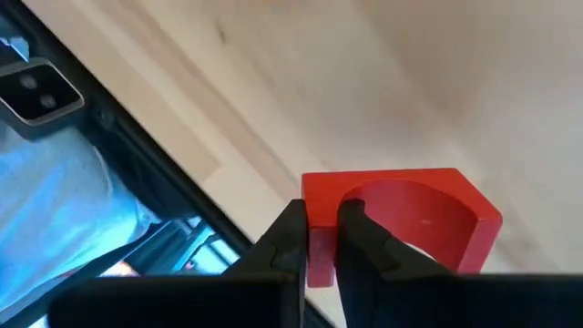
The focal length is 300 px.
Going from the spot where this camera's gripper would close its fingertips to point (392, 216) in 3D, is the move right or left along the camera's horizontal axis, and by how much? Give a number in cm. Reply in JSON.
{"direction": "right", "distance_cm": 2.8}

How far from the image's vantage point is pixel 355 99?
149 millimetres

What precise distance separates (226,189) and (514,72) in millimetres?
193

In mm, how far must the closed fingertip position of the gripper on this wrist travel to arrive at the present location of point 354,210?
21

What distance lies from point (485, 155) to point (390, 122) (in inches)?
1.81

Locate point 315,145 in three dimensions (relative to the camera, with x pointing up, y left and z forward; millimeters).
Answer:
(12, -14, 175)

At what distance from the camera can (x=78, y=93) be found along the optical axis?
8.70 inches

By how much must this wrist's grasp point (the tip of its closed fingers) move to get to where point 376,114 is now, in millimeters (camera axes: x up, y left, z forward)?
(44, -32, 39)

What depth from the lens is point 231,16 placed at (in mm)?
153

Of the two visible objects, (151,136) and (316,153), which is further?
(151,136)

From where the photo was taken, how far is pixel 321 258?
0.296ft

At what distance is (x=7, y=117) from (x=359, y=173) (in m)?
0.24

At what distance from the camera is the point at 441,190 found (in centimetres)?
10.4

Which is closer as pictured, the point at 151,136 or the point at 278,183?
the point at 278,183

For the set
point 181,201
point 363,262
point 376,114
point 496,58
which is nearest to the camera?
point 363,262

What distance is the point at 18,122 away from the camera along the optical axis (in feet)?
0.65

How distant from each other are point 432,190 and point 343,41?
0.08 m

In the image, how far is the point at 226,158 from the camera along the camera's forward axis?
8.53 inches

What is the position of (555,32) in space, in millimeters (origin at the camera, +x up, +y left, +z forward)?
(47, -93, 104)

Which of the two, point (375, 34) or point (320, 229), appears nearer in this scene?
point (320, 229)

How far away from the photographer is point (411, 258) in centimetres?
6.2

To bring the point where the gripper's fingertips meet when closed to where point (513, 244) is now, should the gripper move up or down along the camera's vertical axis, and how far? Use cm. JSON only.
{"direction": "down", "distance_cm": 2.4}

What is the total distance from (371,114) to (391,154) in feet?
0.08

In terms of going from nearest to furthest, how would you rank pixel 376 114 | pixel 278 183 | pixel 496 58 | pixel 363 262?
pixel 363 262
pixel 496 58
pixel 376 114
pixel 278 183

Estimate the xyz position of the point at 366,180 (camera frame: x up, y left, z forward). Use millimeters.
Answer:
(-6, -27, 106)

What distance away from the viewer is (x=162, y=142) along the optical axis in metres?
0.24

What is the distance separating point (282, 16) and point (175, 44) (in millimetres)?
77
